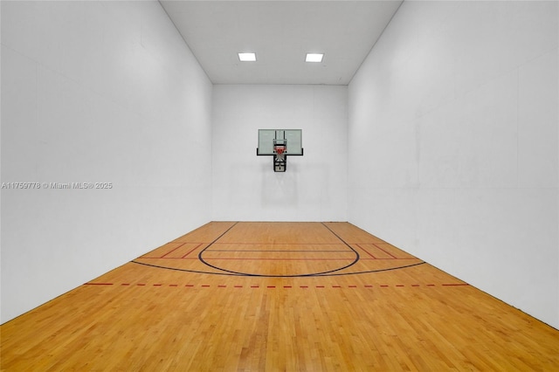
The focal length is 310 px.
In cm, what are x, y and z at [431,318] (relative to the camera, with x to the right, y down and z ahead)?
(107, 93, 214)

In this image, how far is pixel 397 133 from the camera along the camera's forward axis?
4.80 metres

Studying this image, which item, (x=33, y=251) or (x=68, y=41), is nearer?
(x=33, y=251)

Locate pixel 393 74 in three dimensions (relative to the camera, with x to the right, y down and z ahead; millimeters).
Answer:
(1871, -1828, 5016)

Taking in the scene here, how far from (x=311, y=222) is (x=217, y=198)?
2616 mm

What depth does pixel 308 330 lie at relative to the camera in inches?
76.7

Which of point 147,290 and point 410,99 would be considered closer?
point 147,290

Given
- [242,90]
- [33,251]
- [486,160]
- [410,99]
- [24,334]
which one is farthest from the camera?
[242,90]

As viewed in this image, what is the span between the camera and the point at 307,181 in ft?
27.3

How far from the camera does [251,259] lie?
3.86 meters

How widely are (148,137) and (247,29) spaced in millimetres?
2778

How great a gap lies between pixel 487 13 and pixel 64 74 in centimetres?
378

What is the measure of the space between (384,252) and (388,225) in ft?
3.10

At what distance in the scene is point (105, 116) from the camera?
328 centimetres

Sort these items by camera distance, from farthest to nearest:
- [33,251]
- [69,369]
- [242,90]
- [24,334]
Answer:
[242,90] → [33,251] → [24,334] → [69,369]

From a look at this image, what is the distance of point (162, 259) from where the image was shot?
3.87m

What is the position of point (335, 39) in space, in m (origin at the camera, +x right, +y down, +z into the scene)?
(1.09, -2.84, 5.93)

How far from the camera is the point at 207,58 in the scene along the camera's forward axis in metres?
6.76

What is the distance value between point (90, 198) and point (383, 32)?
5.42 meters

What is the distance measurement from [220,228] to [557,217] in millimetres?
5856

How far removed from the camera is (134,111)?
12.9 ft

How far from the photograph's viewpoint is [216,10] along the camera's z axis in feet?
16.3

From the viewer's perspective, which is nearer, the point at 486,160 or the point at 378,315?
the point at 378,315
